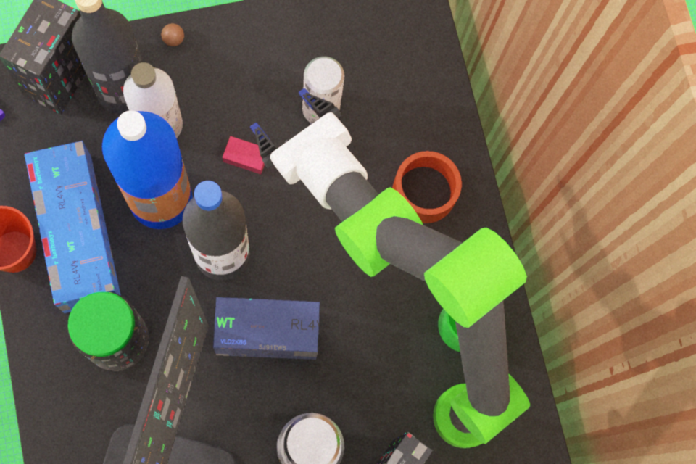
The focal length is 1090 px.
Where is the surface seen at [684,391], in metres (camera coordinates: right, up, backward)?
(0.347, -0.165, -1.125)

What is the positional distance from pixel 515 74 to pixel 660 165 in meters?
0.45

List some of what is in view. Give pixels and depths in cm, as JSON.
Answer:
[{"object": "ball", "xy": [172, 35], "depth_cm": 155.1}, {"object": "can", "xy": [322, 83], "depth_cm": 143.6}]

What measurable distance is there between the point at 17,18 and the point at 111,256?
3.258 feet

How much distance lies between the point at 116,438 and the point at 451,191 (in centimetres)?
57.0

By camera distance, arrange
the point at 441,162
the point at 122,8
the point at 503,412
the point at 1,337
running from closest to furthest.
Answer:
the point at 503,412 → the point at 441,162 → the point at 1,337 → the point at 122,8

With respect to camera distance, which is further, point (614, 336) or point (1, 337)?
point (1, 337)

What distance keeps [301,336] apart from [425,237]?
41.9cm

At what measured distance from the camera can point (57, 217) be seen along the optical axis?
4.720 feet

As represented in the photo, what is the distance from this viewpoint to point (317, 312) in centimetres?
142.1

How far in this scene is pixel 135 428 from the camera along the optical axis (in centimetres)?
106.2

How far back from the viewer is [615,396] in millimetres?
1344

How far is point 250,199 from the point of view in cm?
153.1

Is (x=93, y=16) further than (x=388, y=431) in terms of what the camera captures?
No

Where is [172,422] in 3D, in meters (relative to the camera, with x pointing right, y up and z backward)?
(-0.207, -0.224, -1.284)

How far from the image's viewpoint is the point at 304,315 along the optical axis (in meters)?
1.42

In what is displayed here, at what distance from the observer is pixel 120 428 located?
1435 mm

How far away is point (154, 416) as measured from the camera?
1.12 metres
